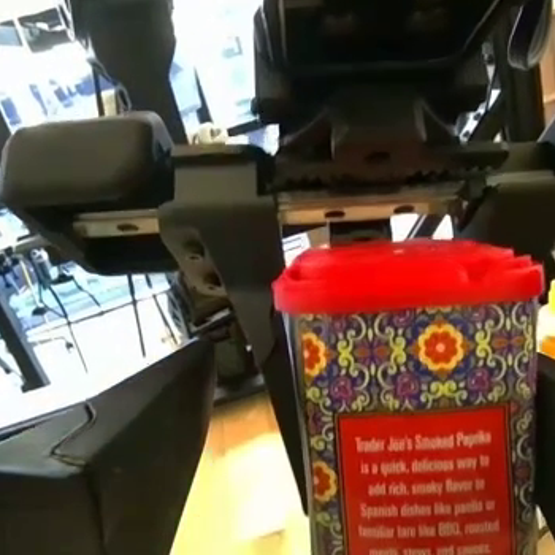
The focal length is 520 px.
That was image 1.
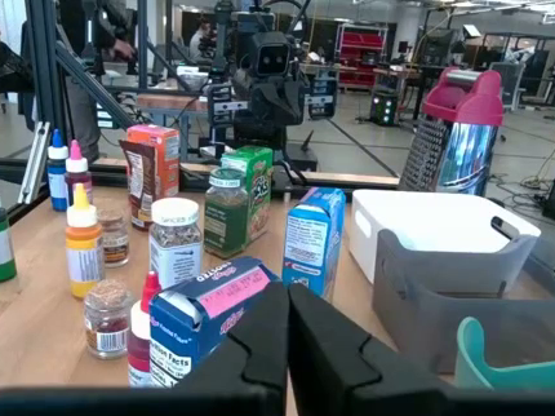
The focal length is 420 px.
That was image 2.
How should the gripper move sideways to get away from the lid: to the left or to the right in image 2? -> right
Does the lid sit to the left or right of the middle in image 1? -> right
